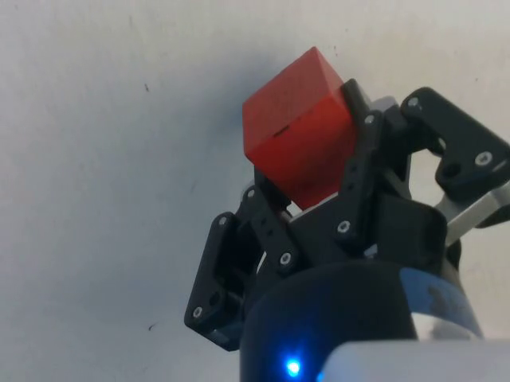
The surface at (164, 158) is 0.0 inches above the tabletop.
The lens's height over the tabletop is 12.2 inches.
